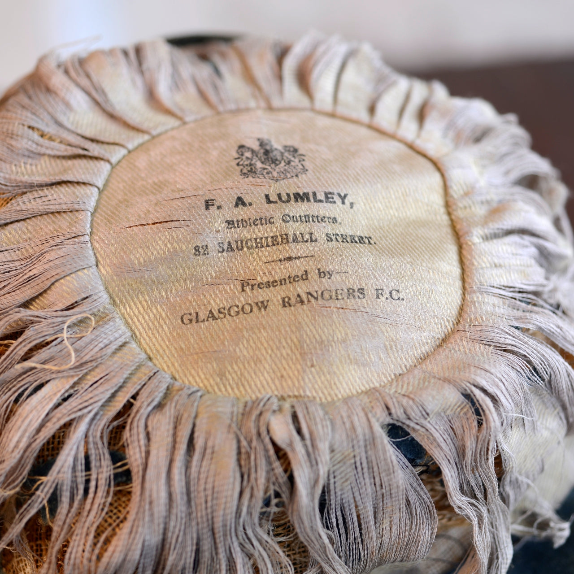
(1) Kindly provide the distance between the loose thread loop at (x=65, y=343) and the circular fabric label at (x=280, y=253). Give it in m. Roughly is fine. Digits only.
Solution: 0.06
(2) I'd like to know the distance between the point at (x=285, y=373) and the point at (x=46, y=154). Give it in m. Roughly is fine. Digits only.
Solution: 0.09
(3) I'm trying to figure out if the point at (x=86, y=87) or the loose thread loop at (x=65, y=343) is closer to the camera. Which?
Solution: loose thread loop at (x=65, y=343)
